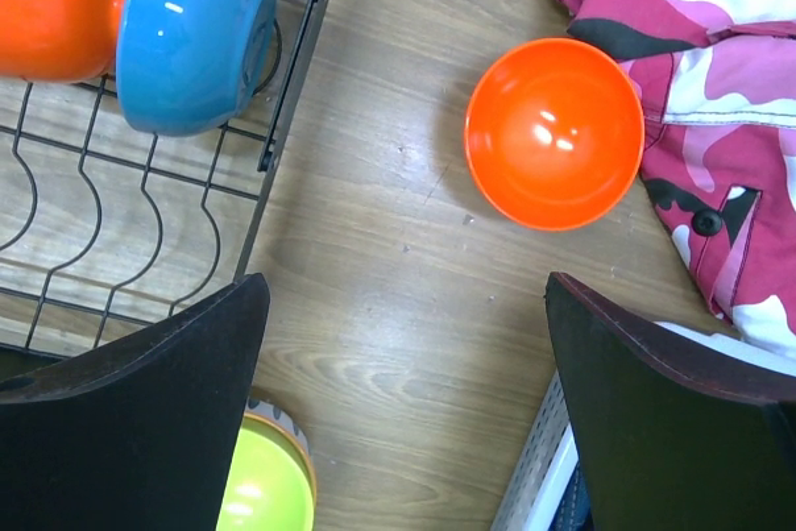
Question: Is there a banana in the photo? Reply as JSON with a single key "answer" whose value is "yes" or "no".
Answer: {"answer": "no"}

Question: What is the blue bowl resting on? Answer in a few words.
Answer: A dark wire rack

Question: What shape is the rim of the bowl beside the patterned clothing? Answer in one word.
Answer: Round

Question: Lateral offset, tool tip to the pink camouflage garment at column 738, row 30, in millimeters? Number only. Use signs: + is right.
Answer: 189

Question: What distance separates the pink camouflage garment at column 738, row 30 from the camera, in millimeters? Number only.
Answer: 297

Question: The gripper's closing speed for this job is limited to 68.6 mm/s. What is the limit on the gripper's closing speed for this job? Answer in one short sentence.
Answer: The gripper's closing speed is limited to 68.6 mm/s.

